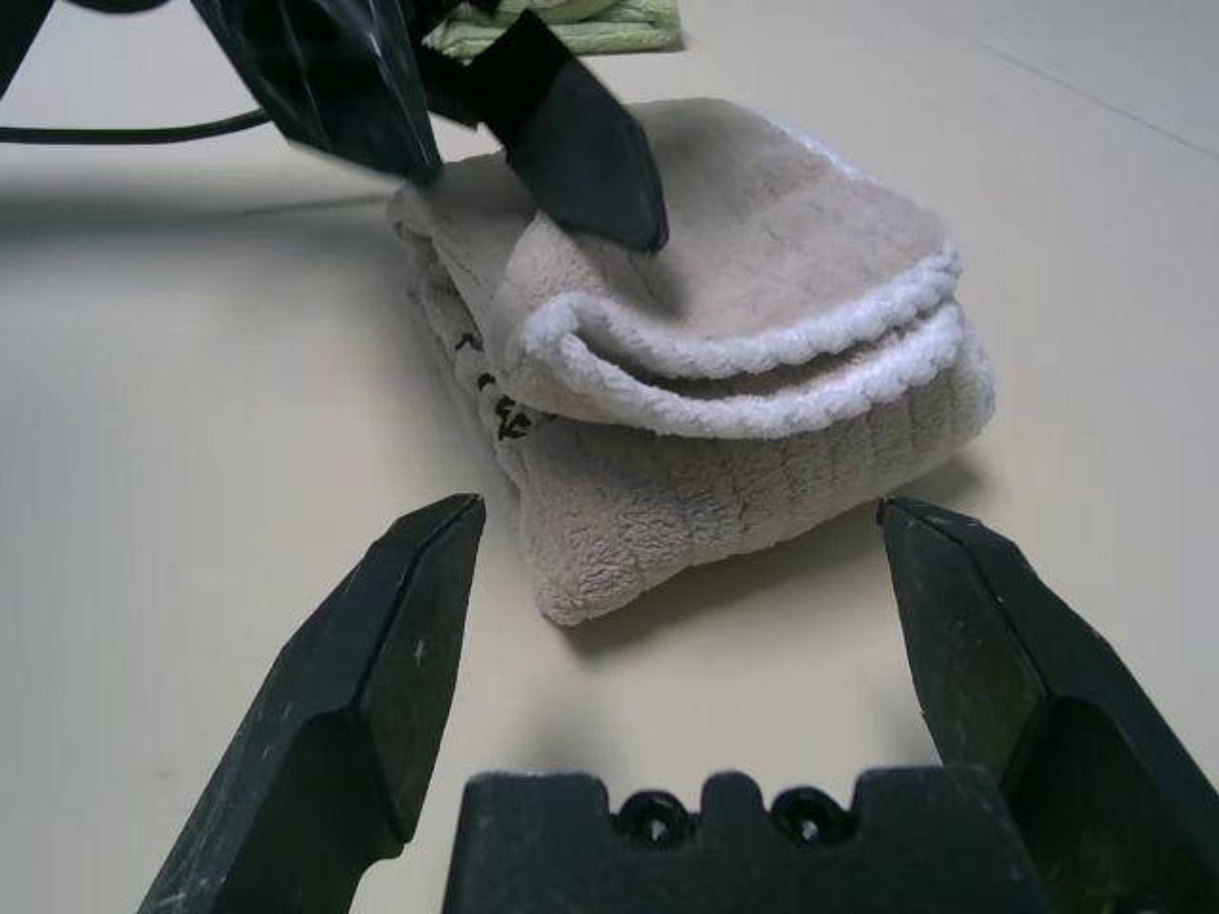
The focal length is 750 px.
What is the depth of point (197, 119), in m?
0.357
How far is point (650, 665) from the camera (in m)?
0.166
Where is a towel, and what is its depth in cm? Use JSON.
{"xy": [699, 400], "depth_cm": 14.7}
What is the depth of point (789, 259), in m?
0.179
